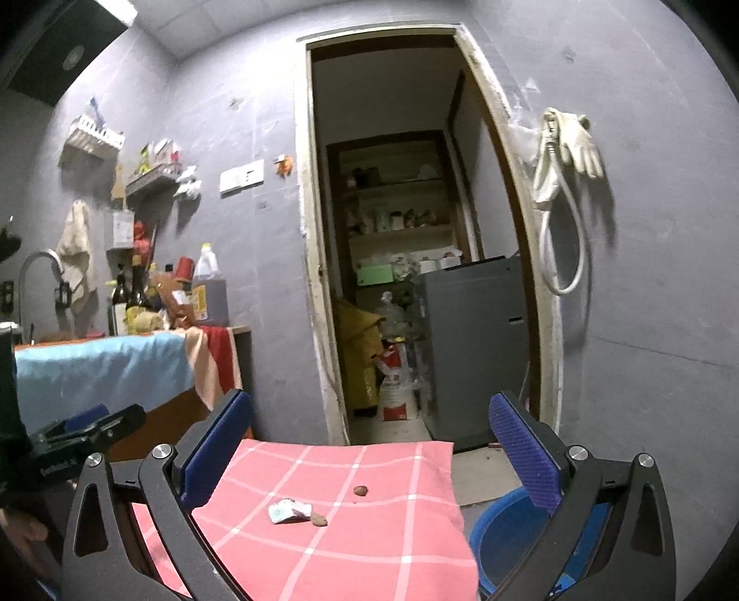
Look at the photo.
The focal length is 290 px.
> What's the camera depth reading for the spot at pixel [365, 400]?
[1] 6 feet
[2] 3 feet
[1]
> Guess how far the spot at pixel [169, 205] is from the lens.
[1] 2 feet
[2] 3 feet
[2]
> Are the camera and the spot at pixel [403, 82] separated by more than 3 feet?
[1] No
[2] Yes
[2]
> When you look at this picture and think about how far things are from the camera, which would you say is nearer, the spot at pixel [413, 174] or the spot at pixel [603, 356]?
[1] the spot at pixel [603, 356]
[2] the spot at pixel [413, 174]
[1]
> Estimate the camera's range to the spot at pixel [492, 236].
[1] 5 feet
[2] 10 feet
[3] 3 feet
[1]
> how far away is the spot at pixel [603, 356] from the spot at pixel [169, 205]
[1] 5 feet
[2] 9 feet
[1]
